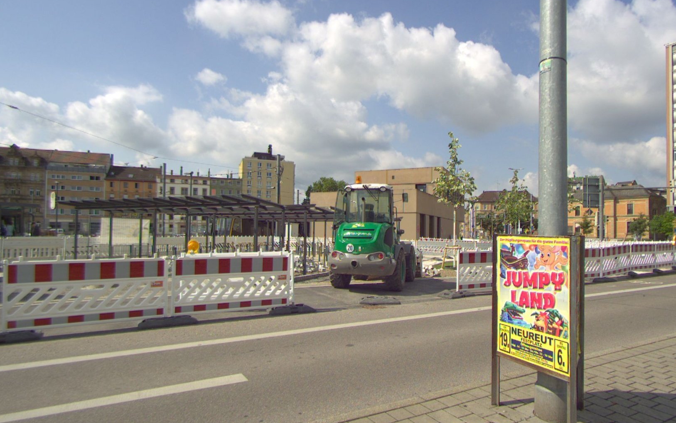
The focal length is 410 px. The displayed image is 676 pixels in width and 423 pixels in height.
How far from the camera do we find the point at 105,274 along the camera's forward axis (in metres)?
6.34

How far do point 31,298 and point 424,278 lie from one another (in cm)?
1019

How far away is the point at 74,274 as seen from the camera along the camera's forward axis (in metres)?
6.13

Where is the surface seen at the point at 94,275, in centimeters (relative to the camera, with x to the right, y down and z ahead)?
(-369, 93, 627)

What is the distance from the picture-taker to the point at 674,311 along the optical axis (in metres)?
7.09

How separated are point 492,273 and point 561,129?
1118mm

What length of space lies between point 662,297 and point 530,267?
854 cm

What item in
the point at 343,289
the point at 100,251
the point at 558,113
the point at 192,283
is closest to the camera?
the point at 558,113

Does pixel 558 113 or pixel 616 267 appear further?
pixel 616 267

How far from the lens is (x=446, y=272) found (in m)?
14.3

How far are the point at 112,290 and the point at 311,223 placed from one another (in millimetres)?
23397

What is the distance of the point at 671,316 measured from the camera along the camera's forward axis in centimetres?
660

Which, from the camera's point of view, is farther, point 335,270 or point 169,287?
point 169,287

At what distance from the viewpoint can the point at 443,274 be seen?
13480mm

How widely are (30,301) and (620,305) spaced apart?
37.8ft

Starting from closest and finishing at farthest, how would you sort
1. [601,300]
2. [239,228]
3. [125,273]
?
[125,273] < [601,300] < [239,228]

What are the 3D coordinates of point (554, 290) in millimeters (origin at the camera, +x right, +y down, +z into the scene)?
(5388, 1888, 10024)

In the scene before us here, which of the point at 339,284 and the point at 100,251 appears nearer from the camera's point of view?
the point at 339,284

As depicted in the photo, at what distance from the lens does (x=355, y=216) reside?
34.3 feet

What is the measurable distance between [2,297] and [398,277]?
9.38 metres

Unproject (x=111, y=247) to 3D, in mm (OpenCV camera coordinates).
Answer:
(-10437, 1588, 19003)

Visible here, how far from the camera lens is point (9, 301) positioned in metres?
8.05

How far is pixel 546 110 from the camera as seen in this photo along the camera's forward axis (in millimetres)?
2918
